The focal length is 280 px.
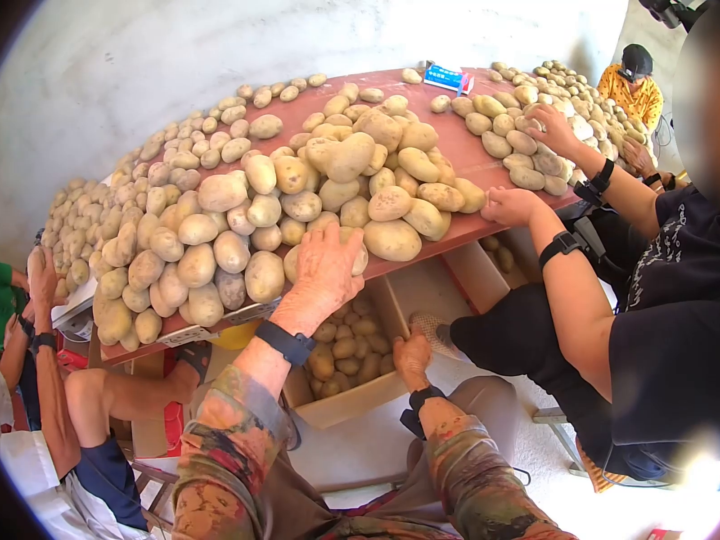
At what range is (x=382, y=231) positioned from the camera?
408mm

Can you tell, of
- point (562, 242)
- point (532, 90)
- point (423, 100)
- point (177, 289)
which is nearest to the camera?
point (562, 242)

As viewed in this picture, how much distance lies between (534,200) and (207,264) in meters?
0.494

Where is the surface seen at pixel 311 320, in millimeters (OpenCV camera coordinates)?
(-56, 58, 314)

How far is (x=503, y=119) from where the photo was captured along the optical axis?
1.689 ft

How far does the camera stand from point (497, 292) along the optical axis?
2.007 feet

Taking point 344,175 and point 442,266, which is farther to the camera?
point 442,266

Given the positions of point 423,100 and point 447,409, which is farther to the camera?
point 423,100

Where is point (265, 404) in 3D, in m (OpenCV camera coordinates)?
(-0.102, 0.143, 0.258)

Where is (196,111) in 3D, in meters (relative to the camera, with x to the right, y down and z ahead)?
(-0.576, -0.538, 0.716)

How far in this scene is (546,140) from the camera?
42.6cm

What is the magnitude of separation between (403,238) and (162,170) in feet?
1.839

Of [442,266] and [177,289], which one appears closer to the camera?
[177,289]

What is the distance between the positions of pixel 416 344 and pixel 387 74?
918mm

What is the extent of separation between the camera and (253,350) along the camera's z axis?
10.90 inches

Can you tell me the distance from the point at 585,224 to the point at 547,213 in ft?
0.212

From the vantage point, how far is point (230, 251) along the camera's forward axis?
342mm

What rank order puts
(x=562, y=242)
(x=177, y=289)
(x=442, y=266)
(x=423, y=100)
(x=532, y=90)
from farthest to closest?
1. (x=442, y=266)
2. (x=423, y=100)
3. (x=532, y=90)
4. (x=177, y=289)
5. (x=562, y=242)

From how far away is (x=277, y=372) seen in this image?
27.7 centimetres

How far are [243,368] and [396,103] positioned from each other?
594mm

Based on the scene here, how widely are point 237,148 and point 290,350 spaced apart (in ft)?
1.667

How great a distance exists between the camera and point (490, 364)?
0.467 metres

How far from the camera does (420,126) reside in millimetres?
432
